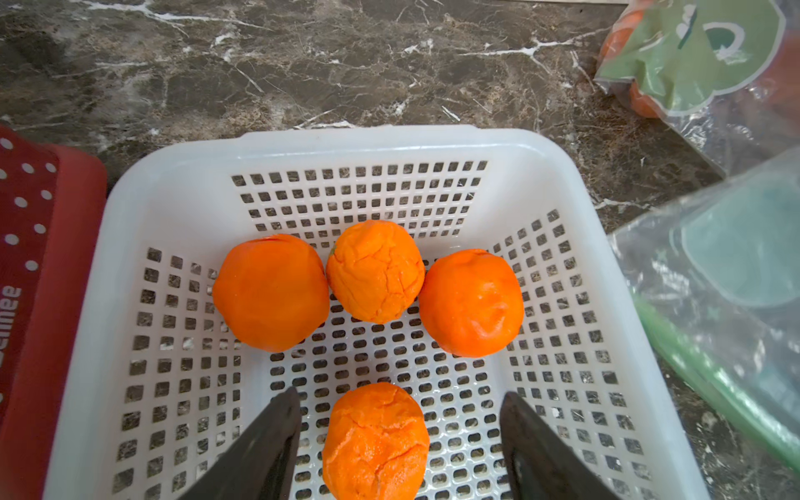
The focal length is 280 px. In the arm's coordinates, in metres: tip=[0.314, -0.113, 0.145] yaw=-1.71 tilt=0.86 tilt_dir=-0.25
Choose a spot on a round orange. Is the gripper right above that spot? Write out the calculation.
Round orange: at (471, 296)
Spot straight below the gripper: (378, 389)
Error right in the image: about 0.054 m
Error up in the image: about 0.051 m
Image right, in the arm's axes = (cos(yaw), sin(yaw)) = (cos(-1.71), sin(-1.71)) = (-0.139, -0.990)
Image up, in the arm's axes = (-sin(yaw), cos(yaw)) = (0.990, -0.139)
Move = error right * image right + error up * image up = 0.054 * (-0.139, -0.990) + 0.051 * (0.990, -0.139) = (0.043, -0.061) m
Target = tip + move = (0.314, -0.113) + (0.043, -0.061) = (0.357, -0.174) m
Length of the move = sqrt(0.043^2 + (-0.061)^2) = 0.075 m
Lined up (within 0.02 m)? 0.075 >= 0.02, so no
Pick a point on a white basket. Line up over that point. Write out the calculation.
White basket: at (168, 388)
Spot straight below the gripper: (378, 389)
Error right in the image: about -0.110 m
Error up in the image: about 0.003 m
Image right, in the arm's axes = (cos(yaw), sin(yaw)) = (cos(-1.71), sin(-1.71)) = (-0.139, -0.990)
Image up, in the arm's axes = (-sin(yaw), cos(yaw)) = (0.990, -0.139)
Move = error right * image right + error up * image up = -0.110 * (-0.139, -0.990) + 0.003 * (0.990, -0.139) = (0.018, 0.108) m
Target = tip + move = (0.314, -0.113) + (0.018, 0.108) = (0.332, -0.005) m
Length of the move = sqrt(0.018^2 + 0.108^2) = 0.109 m
Lined up before moving (within 0.02 m)? 0.109 >= 0.02, so no
